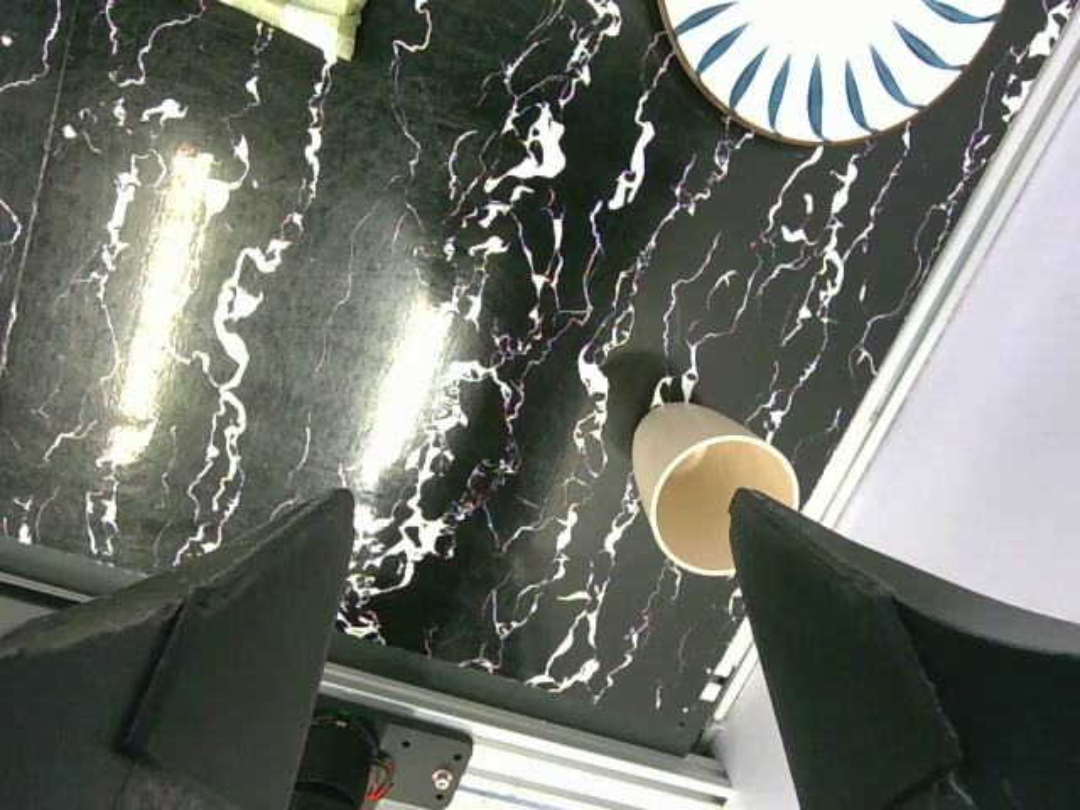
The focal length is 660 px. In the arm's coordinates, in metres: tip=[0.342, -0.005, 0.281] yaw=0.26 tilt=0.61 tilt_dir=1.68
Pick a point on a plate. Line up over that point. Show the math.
Plate: at (812, 71)
Where the gripper would land: (499, 328)
Error right in the picture ≈ 0.182 m
Error up in the picture ≈ 0.144 m
Picture right, in the arm's axes = (cos(yaw), sin(yaw)) = (cos(0.26), sin(0.26)) = (0.966, 0.257)
Picture up, in the arm's axes = (-sin(yaw), cos(yaw)) = (-0.257, 0.966)
Move = error right * picture right + error up * picture up = 0.182 * (0.966, 0.257) + 0.144 * (-0.257, 0.966) = (0.139, 0.186) m
Goal = tip + move = (0.342, -0.005) + (0.139, 0.186) = (0.481, 0.181) m
Length of the move = sqrt(0.139^2 + 0.186^2) = 0.232 m
Lined up to begin with (within 0.02 m)? 0.232 >= 0.02, so no
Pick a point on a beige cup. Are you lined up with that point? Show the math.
Beige cup: at (692, 496)
Where the gripper would land: (499, 328)
Error right in the picture ≈ 0.112 m
Error up in the picture ≈ -0.099 m
Picture right, in the arm's axes = (cos(yaw), sin(yaw)) = (cos(0.26), sin(0.26)) = (0.966, 0.257)
Picture up, in the arm's axes = (-sin(yaw), cos(yaw)) = (-0.257, 0.966)
Move = error right * picture right + error up * picture up = 0.112 * (0.966, 0.257) + (-0.099) * (-0.257, 0.966) = (0.134, -0.067) m
Goal = tip + move = (0.342, -0.005) + (0.134, -0.067) = (0.476, -0.072) m
Length of the move = sqrt(0.134^2 + (-0.067)^2) = 0.150 m
Lined up (within 0.02 m)? 0.150 >= 0.02, so no
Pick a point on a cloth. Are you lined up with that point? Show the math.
Cloth: at (324, 24)
Where the gripper would land: (499, 328)
Error right in the picture ≈ -0.083 m
Error up in the picture ≈ 0.160 m
Picture right, in the arm's axes = (cos(yaw), sin(yaw)) = (cos(0.26), sin(0.26)) = (0.966, 0.257)
Picture up, in the arm's axes = (-sin(yaw), cos(yaw)) = (-0.257, 0.966)
Move = error right * picture right + error up * picture up = -0.083 * (0.966, 0.257) + 0.160 * (-0.257, 0.966) = (-0.121, 0.133) m
Goal = tip + move = (0.342, -0.005) + (-0.121, 0.133) = (0.221, 0.128) m
Length of the move = sqrt((-0.121)^2 + 0.133^2) = 0.180 m
Lined up (within 0.02 m)? 0.180 >= 0.02, so no
